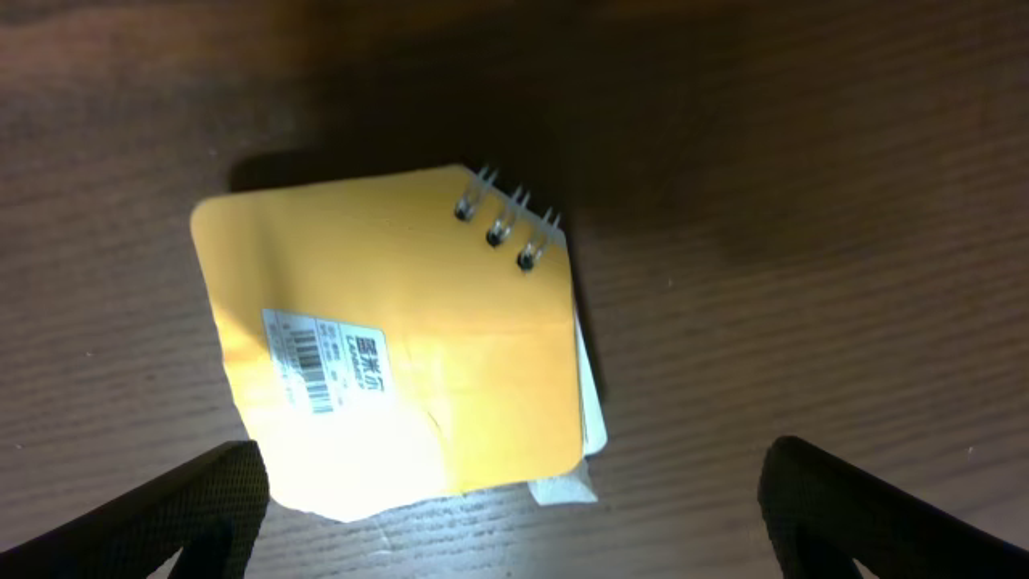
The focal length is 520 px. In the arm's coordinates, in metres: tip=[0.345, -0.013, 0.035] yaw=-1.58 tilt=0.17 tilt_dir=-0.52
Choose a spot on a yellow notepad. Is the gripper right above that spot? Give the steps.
Yellow notepad: at (397, 340)
Going straight down, the gripper lands at: (499, 403)
Gap right in the picture ~ -0.023 m
Gap up in the picture ~ 0.017 m
Picture right, in the arm's axes = (cos(yaw), sin(yaw)) = (cos(-1.58), sin(-1.58)) = (-0.009, -1.000)
Picture up, in the arm's axes = (-sin(yaw), cos(yaw)) = (1.000, -0.009)
Move = gap right * picture right + gap up * picture up = -0.023 * (-0.009, -1.000) + 0.017 * (1.000, -0.009) = (0.017, 0.023) m
New position = tip + move = (0.345, -0.013) + (0.017, 0.023) = (0.362, 0.010) m
Distance to move = sqrt(0.017**2 + 0.023**2) = 0.029 m
Lined up (within 0.02 m)? 0.029 >= 0.02, so no
